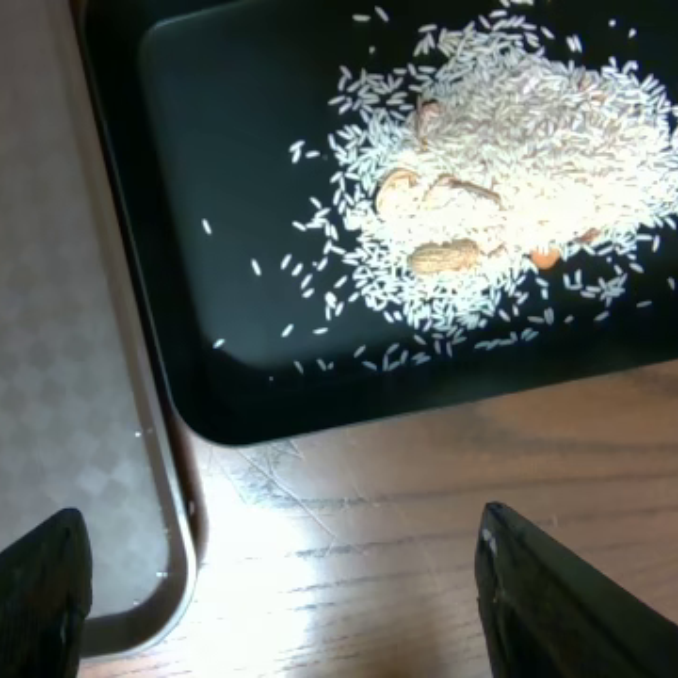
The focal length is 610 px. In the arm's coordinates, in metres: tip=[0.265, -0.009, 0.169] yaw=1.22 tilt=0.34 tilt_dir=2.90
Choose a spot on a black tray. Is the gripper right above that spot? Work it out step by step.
Black tray: pixel (238, 283)
Where the gripper would land: (289, 376)
Error right in the image ~ -0.022 m
Error up in the image ~ 0.041 m
Image right, in the arm's axes = (cos(yaw), sin(yaw)) = (cos(1.22), sin(1.22)) = (0.344, 0.939)
Image up, in the arm's axes = (-sin(yaw), cos(yaw)) = (-0.939, 0.344)
Move = error right * image right + error up * image up = -0.022 * (0.344, 0.939) + 0.041 * (-0.939, 0.344) = (-0.046, -0.007) m
Target = tip + move = (0.265, -0.009) + (-0.046, -0.007) = (0.219, -0.016) m
Length of the move = sqrt((-0.046)**2 + (-0.007)**2) = 0.047 m
Lined up (within 0.02 m)? 0.047 >= 0.02, so no
